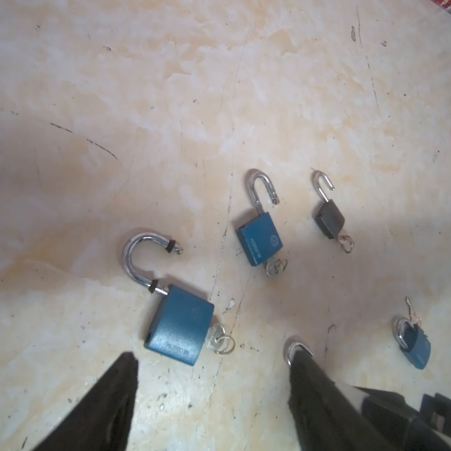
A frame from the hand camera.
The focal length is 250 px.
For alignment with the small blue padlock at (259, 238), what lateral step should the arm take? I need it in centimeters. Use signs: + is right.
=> +4.4
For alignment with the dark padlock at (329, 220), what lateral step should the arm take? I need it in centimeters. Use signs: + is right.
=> +12.8
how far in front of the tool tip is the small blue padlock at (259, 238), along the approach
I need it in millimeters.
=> 134
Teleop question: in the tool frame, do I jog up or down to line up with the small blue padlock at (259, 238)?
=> down
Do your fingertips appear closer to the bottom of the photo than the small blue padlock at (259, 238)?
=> yes
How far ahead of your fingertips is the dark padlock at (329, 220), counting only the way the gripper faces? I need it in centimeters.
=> 18.3
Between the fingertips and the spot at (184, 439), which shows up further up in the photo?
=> the fingertips
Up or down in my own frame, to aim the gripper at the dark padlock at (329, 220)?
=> down
